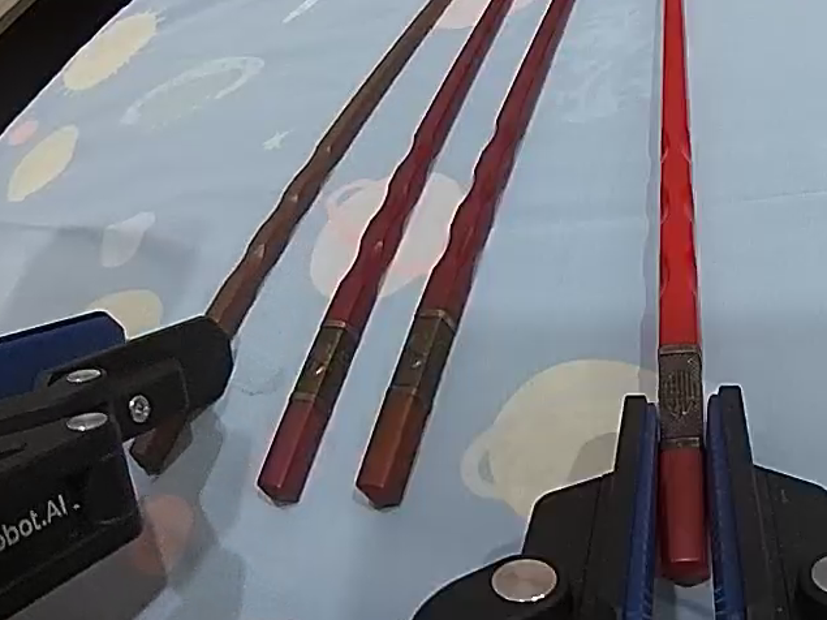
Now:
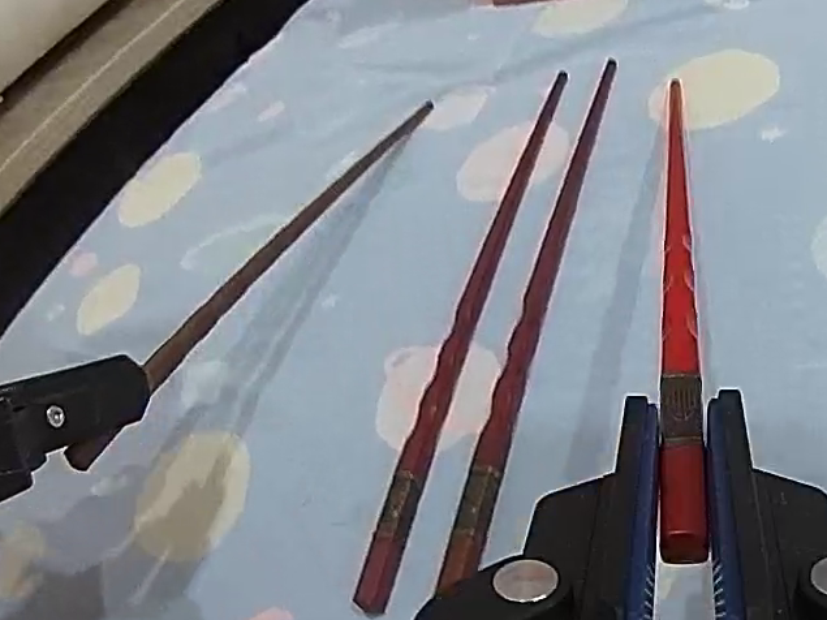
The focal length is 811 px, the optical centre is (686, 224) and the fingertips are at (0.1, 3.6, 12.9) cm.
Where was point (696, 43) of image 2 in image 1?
out of view
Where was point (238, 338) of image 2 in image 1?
[172, 188]
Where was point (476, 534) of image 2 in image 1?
[420, 393]
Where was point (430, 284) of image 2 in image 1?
[390, 121]
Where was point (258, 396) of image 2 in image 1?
[189, 250]
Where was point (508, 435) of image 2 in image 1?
[468, 275]
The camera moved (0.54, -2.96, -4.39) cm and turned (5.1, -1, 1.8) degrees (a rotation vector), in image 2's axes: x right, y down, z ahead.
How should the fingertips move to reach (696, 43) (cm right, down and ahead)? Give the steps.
In image 1: out of view, so can't triangulate
Depth ≈ 34.3 cm
Right of the camera = (x - centre x) * depth / focal length = (696 - 686) * 34.3 / 811 = 0.4 cm
Down from the camera = (y - centre y) * depth / focal length = (43 - 224) * 34.3 / 811 = -7.7 cm
From the fingertips = (right, down, depth) - fingertips = (0.4, -7.7, 34.3) - (0.1, 3.6, 12.9) = (0.3, -11.3, 21.4) cm
Between the fingers? no
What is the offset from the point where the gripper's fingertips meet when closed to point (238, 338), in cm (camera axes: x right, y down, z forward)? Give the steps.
In image 1: (172, 188)
Lens distortion: too large to triangulate
Depth ≈ 26.9 cm
Right of the camera ≈ -16.8 cm
Down from the camera ≈ 4.3 cm
From the fingertips = (right, down, depth) - fingertips = (-16.8, 4.3, 26.9) - (0.1, 3.6, 12.9) = (-16.9, 0.7, 14.0) cm
Between the fingers? no
